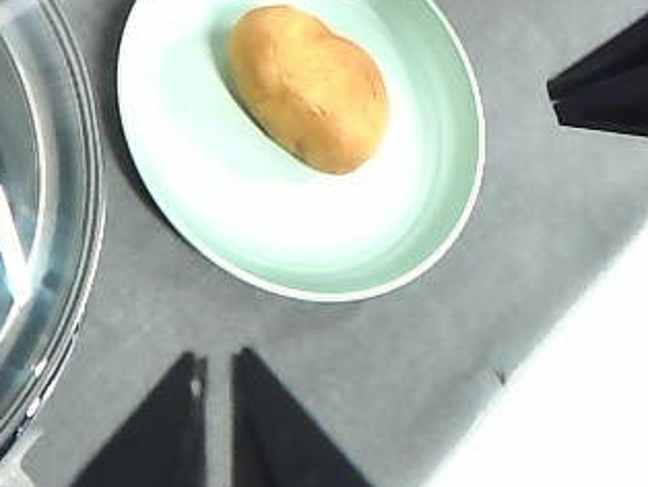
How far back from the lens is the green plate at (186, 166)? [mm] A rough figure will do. 461 millimetres
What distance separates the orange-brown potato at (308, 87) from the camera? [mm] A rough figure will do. 445 millimetres
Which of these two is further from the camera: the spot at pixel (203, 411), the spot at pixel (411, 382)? the spot at pixel (411, 382)
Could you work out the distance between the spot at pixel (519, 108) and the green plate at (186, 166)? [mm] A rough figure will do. 212 millimetres
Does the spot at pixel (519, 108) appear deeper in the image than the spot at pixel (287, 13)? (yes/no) yes
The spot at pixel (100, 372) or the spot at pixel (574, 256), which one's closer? the spot at pixel (100, 372)
